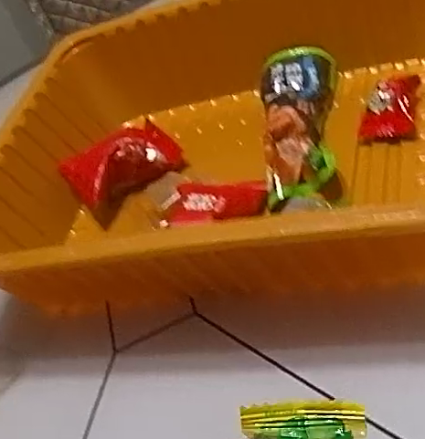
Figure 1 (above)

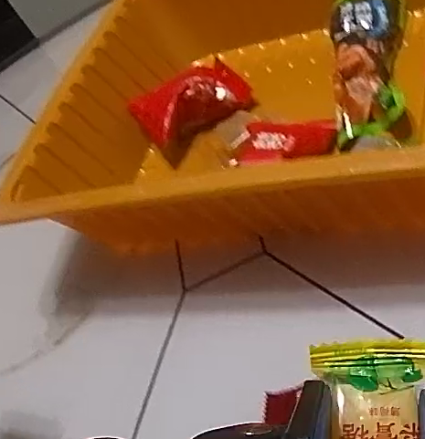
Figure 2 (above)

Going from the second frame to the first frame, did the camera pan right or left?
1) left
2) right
2) right
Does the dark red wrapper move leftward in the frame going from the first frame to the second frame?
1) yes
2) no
2) no
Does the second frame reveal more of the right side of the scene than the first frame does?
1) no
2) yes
1) no
